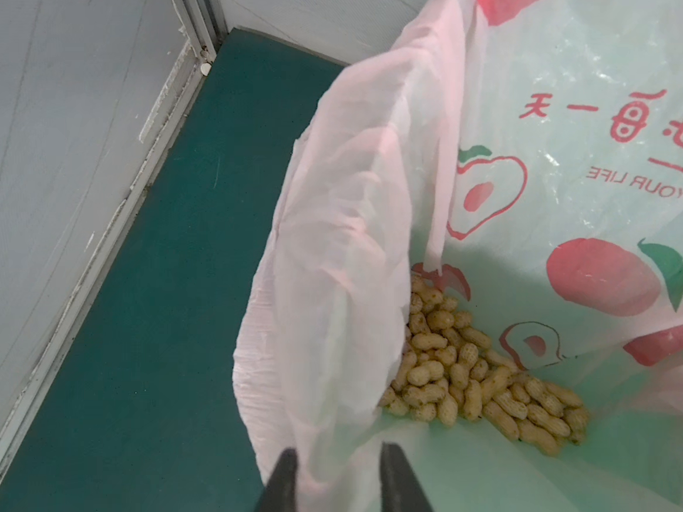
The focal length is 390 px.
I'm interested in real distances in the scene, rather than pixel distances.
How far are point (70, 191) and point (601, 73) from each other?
1.357 ft

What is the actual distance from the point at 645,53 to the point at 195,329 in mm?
334

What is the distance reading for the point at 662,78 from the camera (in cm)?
14.6

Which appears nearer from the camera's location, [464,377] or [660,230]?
[660,230]

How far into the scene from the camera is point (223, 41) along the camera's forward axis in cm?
42.5

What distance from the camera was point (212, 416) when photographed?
324 millimetres

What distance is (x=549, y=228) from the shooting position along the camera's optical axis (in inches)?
8.52

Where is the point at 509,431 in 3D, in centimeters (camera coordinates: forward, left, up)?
(26.1, -11.0, -10.8)

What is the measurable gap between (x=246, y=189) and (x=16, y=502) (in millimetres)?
298

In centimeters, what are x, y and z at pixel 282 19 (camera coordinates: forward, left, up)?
(39.1, 5.9, 22.1)

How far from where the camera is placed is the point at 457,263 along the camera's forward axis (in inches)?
10.25

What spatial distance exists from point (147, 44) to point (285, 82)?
0.136 metres

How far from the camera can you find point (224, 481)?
0.311 m

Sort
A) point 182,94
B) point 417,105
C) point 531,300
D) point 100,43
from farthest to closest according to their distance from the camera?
point 182,94
point 100,43
point 531,300
point 417,105

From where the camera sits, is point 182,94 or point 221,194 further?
point 182,94

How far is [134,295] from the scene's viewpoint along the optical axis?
351mm

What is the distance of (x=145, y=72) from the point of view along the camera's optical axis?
0.393 metres

